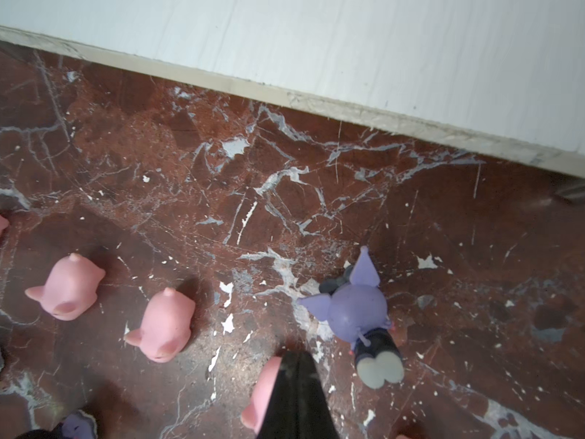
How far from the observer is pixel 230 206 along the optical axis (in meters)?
0.188

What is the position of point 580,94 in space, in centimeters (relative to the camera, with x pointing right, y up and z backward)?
(11.5, 4.7, -9.9)

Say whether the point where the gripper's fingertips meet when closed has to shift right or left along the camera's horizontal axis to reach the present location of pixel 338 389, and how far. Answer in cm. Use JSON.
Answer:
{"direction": "right", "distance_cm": 3.1}

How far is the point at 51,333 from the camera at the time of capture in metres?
0.202

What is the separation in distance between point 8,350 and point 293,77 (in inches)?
11.96

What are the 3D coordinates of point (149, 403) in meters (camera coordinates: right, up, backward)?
(-0.105, -0.127, -0.182)

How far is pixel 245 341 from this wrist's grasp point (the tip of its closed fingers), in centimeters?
9.3

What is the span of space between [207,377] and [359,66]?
8.07 inches

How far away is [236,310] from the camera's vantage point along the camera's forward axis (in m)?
0.179

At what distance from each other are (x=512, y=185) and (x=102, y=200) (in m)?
0.304

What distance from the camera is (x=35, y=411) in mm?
197

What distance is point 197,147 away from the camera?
19.8 cm

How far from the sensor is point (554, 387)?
0.143 metres

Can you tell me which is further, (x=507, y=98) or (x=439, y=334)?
(x=439, y=334)

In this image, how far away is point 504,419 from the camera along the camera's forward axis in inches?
5.72

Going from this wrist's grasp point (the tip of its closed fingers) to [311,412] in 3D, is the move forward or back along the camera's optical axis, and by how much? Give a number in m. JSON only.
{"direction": "back", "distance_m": 0.030}

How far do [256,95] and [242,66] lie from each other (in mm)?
15

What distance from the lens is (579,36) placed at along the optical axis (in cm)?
10.1

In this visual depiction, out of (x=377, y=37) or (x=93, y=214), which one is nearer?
(x=377, y=37)

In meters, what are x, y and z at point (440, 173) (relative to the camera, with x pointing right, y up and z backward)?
(0.099, 0.029, -0.166)

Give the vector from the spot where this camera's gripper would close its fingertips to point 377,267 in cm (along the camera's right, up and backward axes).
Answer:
(5.8, 2.1, -7.2)

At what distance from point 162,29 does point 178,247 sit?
0.131 metres

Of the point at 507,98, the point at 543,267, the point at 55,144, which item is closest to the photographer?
the point at 507,98

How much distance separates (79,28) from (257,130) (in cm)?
11.5

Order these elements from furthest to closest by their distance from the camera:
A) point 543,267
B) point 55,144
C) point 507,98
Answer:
point 55,144 → point 543,267 → point 507,98

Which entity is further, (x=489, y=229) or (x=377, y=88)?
(x=489, y=229)

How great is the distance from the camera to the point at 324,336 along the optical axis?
0.167 metres
